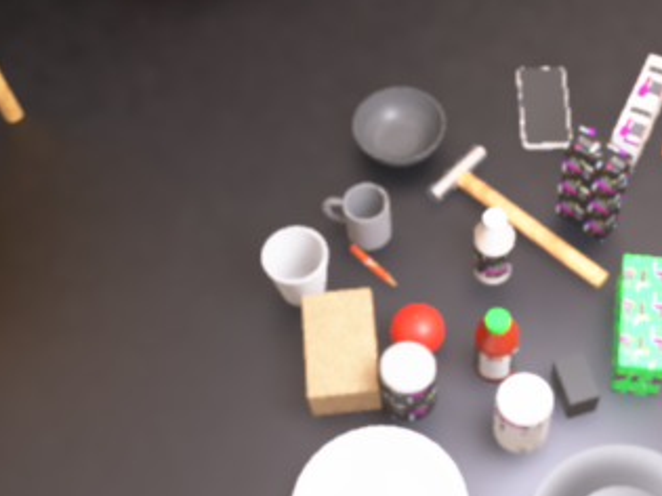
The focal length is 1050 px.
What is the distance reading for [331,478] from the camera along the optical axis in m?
1.402

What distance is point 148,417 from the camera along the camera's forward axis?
148.9cm

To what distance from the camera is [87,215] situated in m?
1.679

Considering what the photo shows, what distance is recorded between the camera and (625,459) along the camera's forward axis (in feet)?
4.471

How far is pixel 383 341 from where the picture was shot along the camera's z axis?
4.955 ft

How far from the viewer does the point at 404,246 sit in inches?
62.57

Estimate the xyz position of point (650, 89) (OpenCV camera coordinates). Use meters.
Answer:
(0.491, -0.243, 1.592)

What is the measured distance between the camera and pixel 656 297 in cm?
139.9

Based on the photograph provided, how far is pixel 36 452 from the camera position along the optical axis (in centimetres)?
147.9

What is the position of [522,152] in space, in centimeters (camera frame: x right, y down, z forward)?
(30.4, -15.1, 165.7)
